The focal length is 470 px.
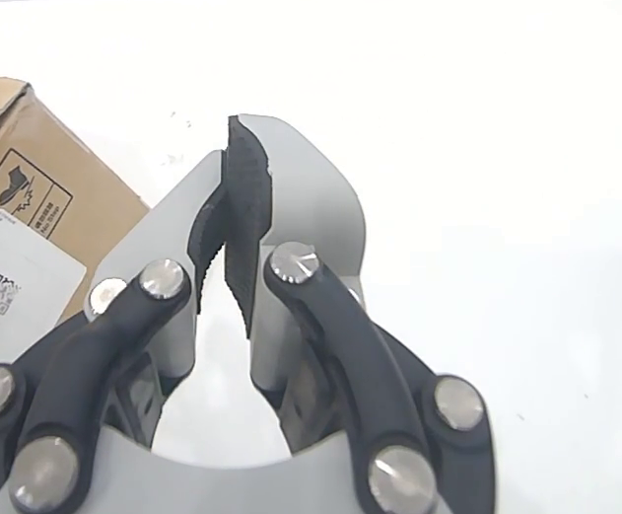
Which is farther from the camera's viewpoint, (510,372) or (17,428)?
(510,372)

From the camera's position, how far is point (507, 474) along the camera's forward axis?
25.2cm

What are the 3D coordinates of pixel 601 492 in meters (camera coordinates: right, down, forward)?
(0.127, 0.103, 0.243)

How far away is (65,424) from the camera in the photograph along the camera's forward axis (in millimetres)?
65

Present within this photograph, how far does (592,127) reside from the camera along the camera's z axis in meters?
0.298

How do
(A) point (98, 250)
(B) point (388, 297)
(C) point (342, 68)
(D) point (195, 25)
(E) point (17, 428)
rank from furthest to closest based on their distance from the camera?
(D) point (195, 25), (C) point (342, 68), (B) point (388, 297), (A) point (98, 250), (E) point (17, 428)

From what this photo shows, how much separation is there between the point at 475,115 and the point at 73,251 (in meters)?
0.261

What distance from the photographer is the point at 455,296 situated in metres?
0.283

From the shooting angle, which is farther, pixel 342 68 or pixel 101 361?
pixel 342 68

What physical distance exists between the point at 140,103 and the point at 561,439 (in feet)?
1.191

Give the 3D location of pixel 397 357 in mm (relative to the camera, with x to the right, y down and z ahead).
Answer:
(14, 17, 89)

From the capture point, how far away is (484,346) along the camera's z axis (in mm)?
272

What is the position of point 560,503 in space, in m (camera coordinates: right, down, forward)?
(0.109, 0.108, 0.244)

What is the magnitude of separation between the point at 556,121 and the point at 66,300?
306 mm

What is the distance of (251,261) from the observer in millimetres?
108

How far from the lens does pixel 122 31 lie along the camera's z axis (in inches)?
16.60

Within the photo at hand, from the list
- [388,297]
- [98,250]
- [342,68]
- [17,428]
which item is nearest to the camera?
[17,428]

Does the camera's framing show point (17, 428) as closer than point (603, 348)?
Yes

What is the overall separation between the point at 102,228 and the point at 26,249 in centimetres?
4.6

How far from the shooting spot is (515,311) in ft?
0.901

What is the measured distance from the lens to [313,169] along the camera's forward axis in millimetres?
104

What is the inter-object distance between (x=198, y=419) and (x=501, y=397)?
16.1 centimetres
